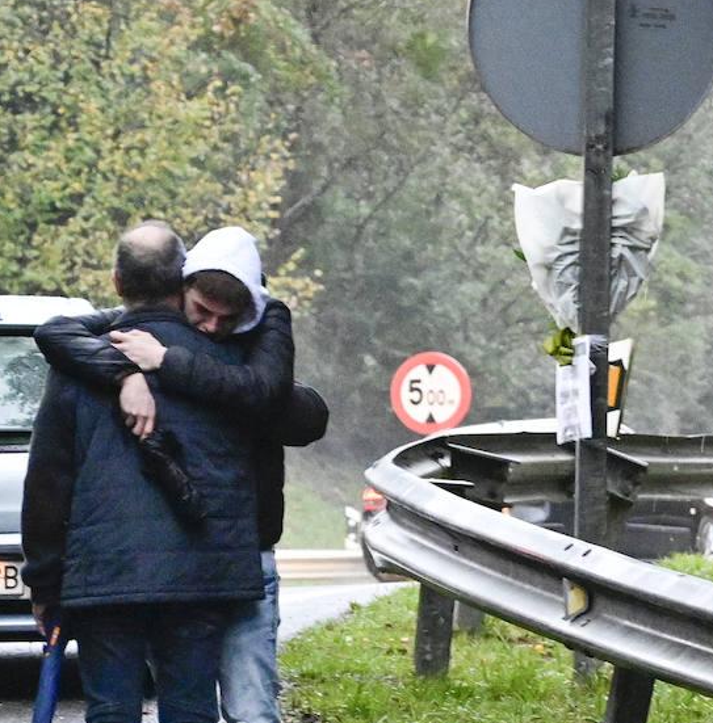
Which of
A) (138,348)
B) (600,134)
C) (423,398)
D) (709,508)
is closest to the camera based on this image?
(138,348)

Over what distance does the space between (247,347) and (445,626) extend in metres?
9.31

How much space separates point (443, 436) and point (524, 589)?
24.8ft

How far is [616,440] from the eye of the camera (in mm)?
24774

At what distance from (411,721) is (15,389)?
5132 millimetres

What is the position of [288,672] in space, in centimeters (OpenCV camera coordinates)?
(-32, 145, 2599)

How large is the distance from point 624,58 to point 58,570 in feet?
22.0

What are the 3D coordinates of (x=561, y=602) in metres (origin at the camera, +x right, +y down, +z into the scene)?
(0.65, 0.77, 17.75)

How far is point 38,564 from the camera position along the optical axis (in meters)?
14.0

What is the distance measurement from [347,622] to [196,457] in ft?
58.7

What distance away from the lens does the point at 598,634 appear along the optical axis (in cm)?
1684

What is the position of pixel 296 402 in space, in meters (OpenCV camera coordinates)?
(-0.15, 0.10, 14.06)

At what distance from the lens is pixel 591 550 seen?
1725 cm

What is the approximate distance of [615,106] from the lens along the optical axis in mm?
20086

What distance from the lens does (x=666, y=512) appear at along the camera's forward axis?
52337 millimetres

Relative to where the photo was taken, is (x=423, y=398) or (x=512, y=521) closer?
(x=512, y=521)

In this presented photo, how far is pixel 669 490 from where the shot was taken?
2590 centimetres

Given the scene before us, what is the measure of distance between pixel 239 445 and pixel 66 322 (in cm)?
54

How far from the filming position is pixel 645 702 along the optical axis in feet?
57.3

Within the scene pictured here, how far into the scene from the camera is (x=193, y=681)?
45.9 feet

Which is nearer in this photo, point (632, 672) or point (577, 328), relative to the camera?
point (632, 672)

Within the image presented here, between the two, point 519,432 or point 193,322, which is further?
point 519,432

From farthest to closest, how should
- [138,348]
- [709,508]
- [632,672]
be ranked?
[709,508]
[632,672]
[138,348]
